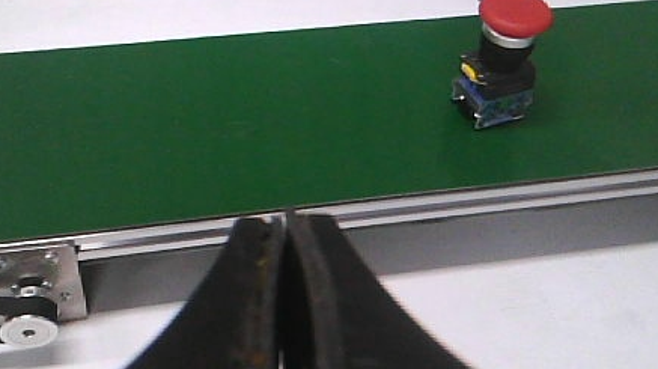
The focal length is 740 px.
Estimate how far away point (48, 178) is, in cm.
39.5
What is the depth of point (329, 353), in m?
0.078
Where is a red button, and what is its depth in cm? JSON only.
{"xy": [514, 14], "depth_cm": 38.7}
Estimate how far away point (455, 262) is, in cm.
44.3
